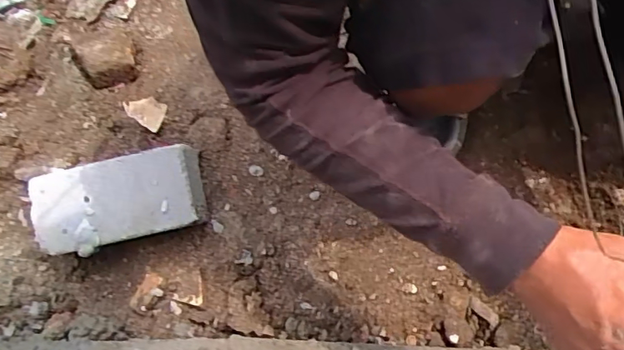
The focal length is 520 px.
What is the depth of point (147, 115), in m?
0.718
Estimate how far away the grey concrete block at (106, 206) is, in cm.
64.9
